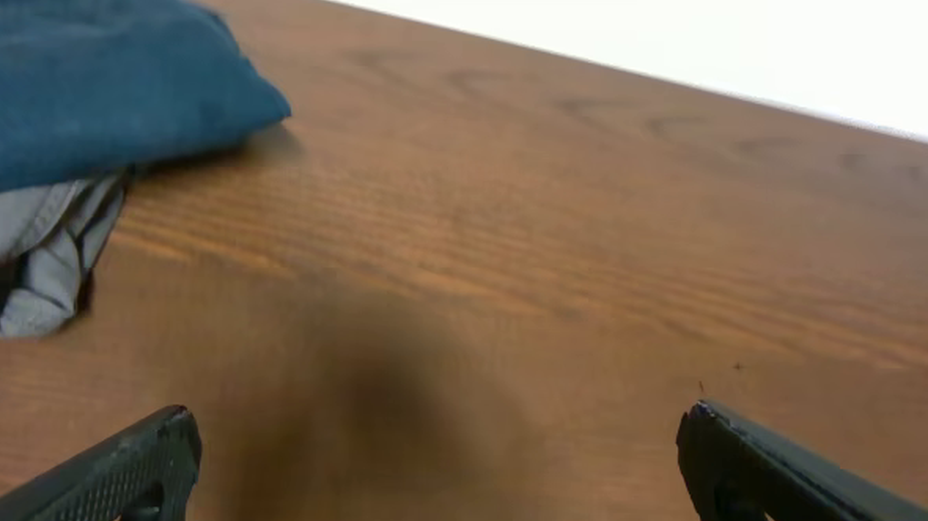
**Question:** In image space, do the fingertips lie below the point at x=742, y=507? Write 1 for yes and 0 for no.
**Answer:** 0.

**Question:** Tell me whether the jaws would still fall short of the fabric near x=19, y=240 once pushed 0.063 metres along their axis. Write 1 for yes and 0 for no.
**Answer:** 1

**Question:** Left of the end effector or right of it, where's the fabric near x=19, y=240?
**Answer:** Easy: left.

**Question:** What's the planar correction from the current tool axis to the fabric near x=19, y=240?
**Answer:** Move 0.192 metres to the left and 0.025 metres down.

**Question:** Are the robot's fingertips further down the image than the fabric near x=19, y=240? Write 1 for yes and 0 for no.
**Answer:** 1.

